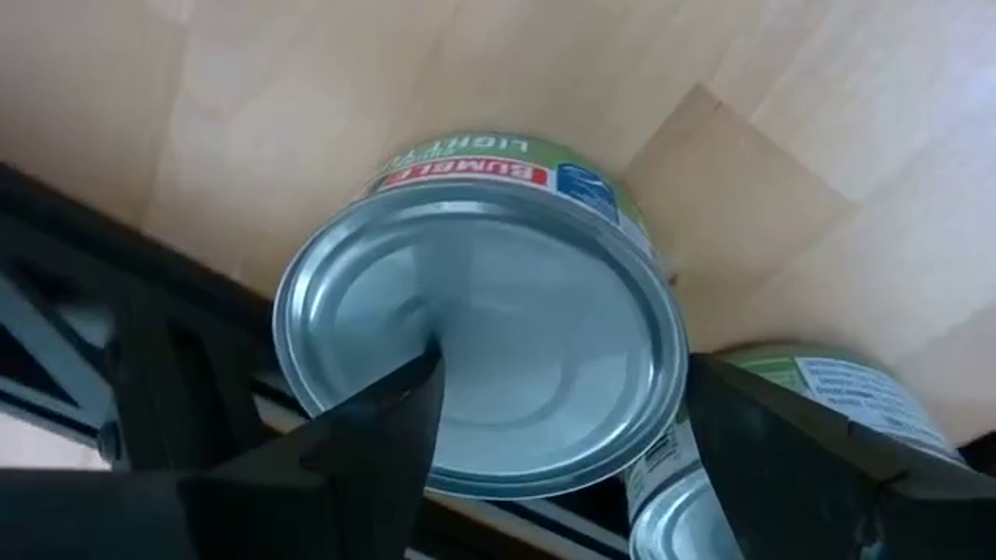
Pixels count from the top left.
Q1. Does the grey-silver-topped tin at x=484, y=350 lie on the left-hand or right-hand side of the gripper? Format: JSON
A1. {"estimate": "left"}

